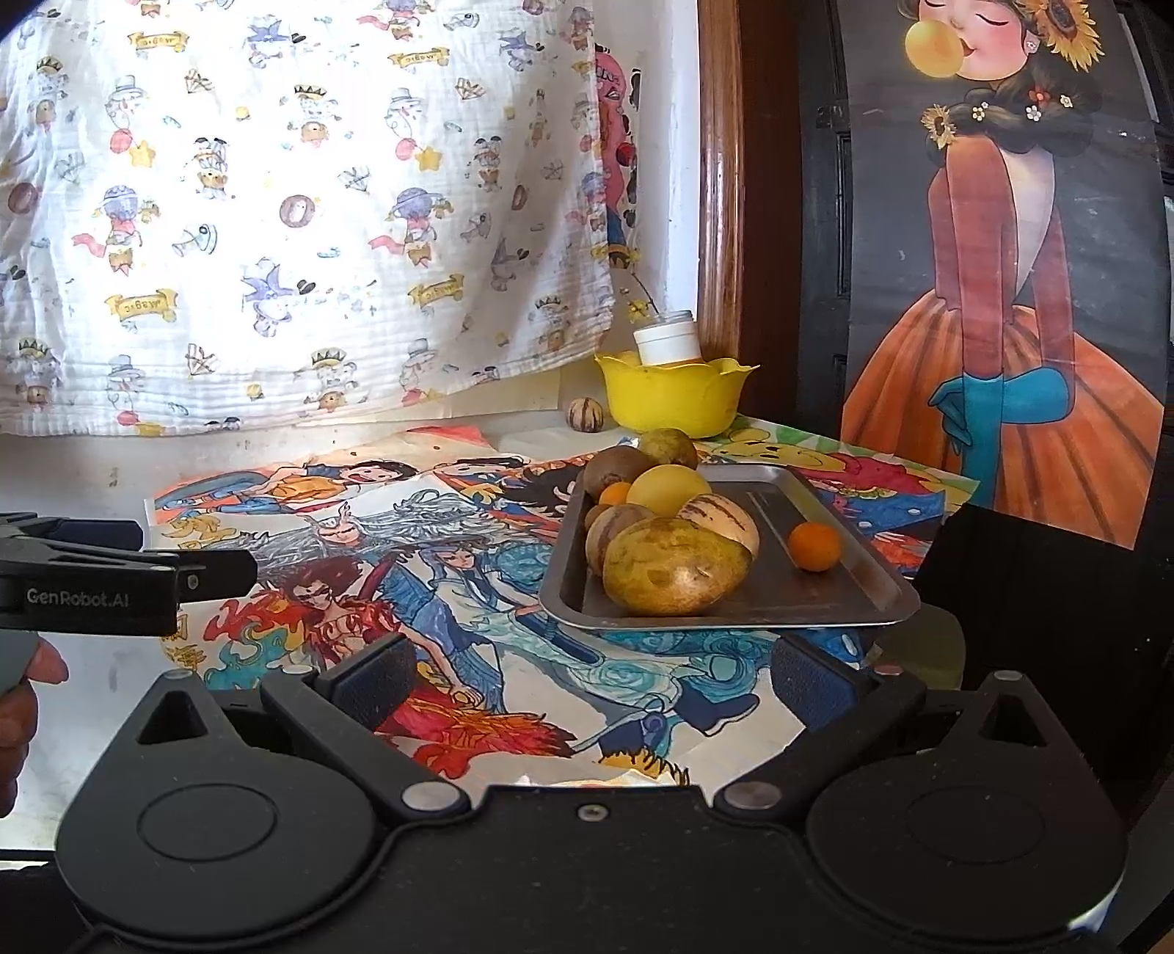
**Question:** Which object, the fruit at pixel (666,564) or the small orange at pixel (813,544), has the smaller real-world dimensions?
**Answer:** small orange

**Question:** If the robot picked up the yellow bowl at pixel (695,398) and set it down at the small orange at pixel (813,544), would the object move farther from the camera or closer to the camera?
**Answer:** closer

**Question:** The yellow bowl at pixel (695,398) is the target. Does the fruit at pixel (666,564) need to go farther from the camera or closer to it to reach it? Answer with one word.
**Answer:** farther

